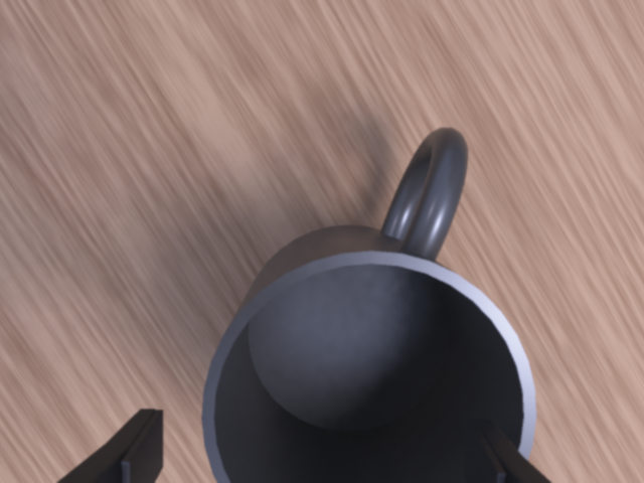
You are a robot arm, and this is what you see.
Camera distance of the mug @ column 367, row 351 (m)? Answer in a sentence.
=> The range from the camera to the mug @ column 367, row 351 is 0.231 metres.
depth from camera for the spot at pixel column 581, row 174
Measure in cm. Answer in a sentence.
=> Looking through the camera, the spot at pixel column 581, row 174 is about 23.0 centimetres away.
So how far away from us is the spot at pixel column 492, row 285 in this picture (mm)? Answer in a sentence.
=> The spot at pixel column 492, row 285 lies at roughly 233 millimetres from the camera.
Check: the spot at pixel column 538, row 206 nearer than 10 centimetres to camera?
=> No
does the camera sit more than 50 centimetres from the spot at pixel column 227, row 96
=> No
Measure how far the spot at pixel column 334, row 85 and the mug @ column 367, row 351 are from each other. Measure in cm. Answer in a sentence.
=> The actual distance between the spot at pixel column 334, row 85 and the mug @ column 367, row 351 is close to 10.0 centimetres.
